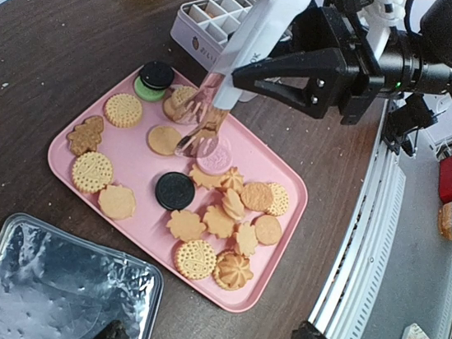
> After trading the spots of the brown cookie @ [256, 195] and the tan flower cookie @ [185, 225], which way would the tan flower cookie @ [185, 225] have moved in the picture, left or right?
Right
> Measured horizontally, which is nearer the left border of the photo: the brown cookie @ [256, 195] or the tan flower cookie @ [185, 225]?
The tan flower cookie
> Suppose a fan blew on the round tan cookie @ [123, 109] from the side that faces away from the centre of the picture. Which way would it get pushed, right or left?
Right
